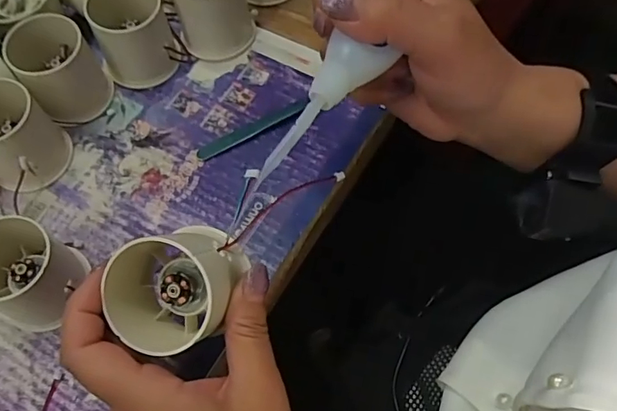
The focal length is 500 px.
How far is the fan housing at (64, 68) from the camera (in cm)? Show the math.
Endpoints: (25, 19), (93, 120)
Physical size ≈ 8.5 cm
Size in pixels = √((93 − 25)² + (120 − 19)²) = 122 px
Distance = focal length × physical size / size in pixels = 500 × 8.5 / 122 = 34.8 cm
